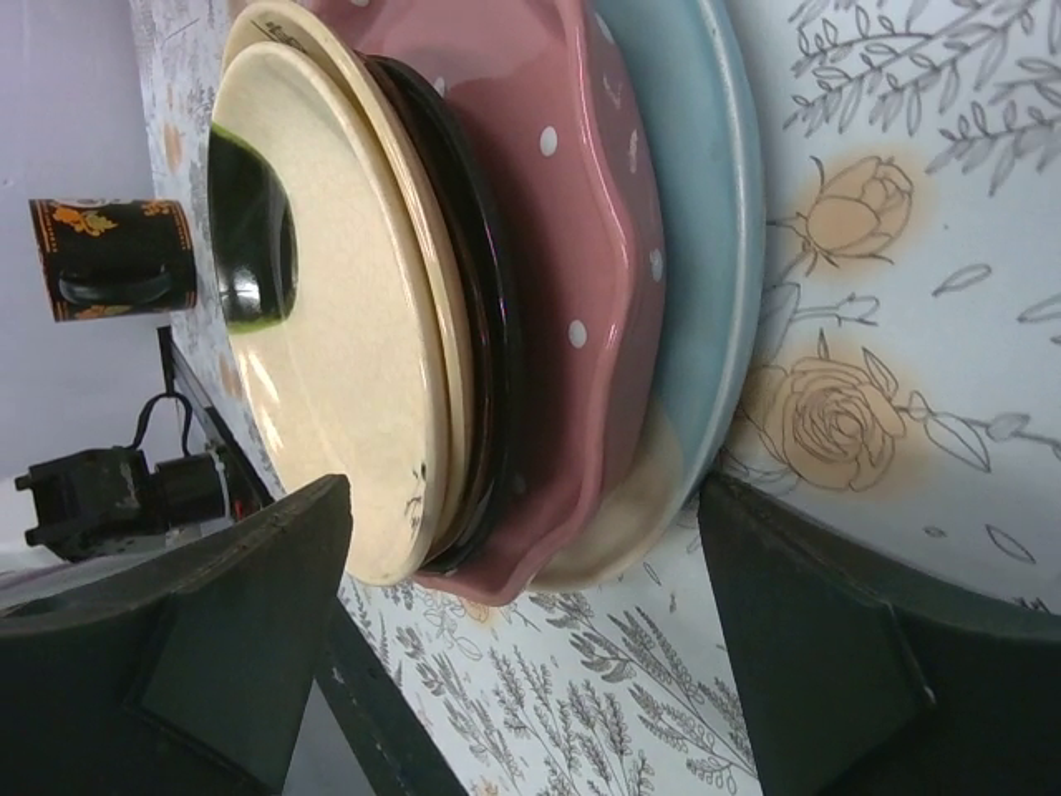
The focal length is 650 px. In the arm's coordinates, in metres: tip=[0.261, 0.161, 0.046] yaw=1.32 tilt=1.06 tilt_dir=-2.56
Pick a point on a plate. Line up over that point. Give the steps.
Plate: at (343, 380)
Where the gripper would land: (525, 489)
Gap right in the picture ≈ -0.084 m
Gap up in the picture ≈ 0.013 m
Picture right, in the arm's axes = (cos(yaw), sin(yaw)) = (cos(1.32), sin(1.32)) = (0.248, 0.969)
Picture up, in the arm's axes = (-sin(yaw), cos(yaw)) = (-0.969, 0.248)
Move = gap right × picture right + gap up × picture up = -0.084 × (0.248, 0.969) + 0.013 × (-0.969, 0.248) = (-0.033, -0.078) m
Target = tip + move = (0.261, 0.161) + (-0.033, -0.078) = (0.228, 0.083) m
Length of the move = √((-0.033)² + (-0.078)²) = 0.085 m
Lined up before moving (within 0.02 m)? 0.085 ≥ 0.02, so no
